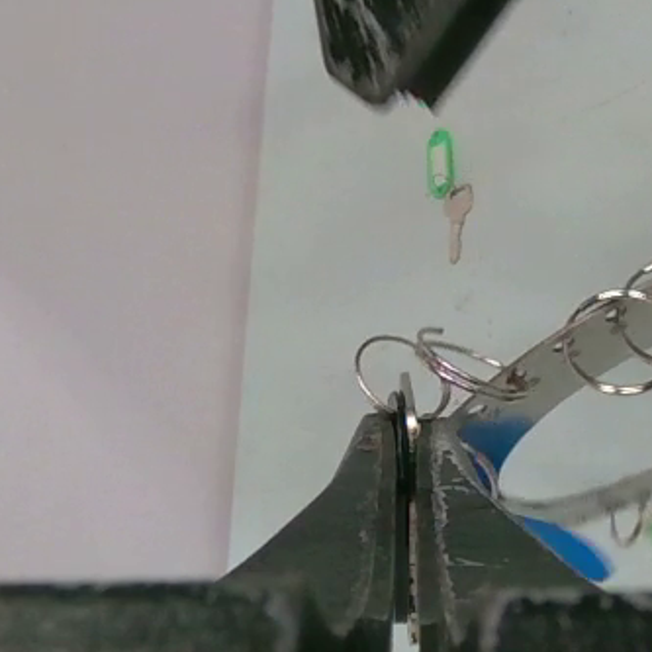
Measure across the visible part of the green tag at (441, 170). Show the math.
Real span ≈ 5.0 cm
Endpoints: (441, 128), (441, 198)
Span in the image = 198 − 128 = 70 px
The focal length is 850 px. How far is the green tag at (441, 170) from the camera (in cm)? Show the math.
Distance = focal length × real span / span in the image = 850 × 5.0 / 70 = 60.7 cm
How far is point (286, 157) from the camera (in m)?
0.724
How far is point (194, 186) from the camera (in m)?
0.725
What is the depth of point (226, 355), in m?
0.741
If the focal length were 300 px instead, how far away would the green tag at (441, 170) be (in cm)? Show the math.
Distance = focal length × real span / span in the image = 300 × 5.0 / 70 = 21.4 cm
